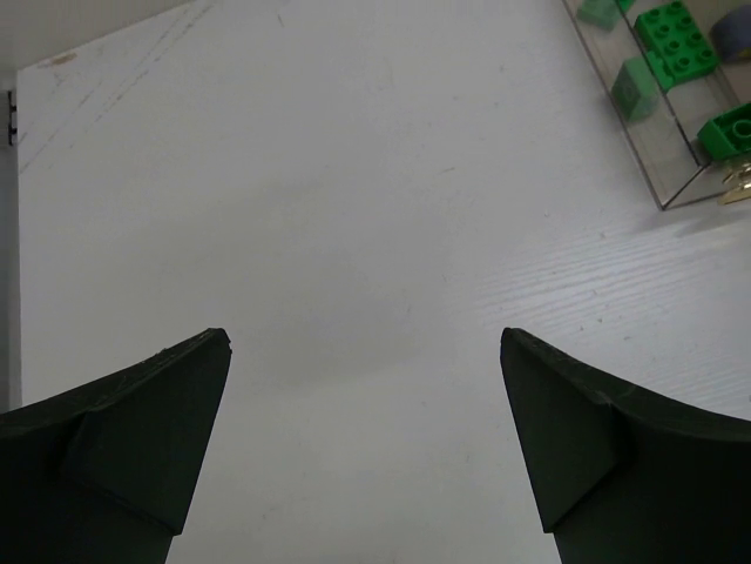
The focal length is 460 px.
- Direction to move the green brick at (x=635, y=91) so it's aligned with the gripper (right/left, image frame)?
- left
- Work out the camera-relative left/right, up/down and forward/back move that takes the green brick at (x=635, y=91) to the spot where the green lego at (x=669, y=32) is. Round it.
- 4 cm right / 5 cm up / 3 cm forward
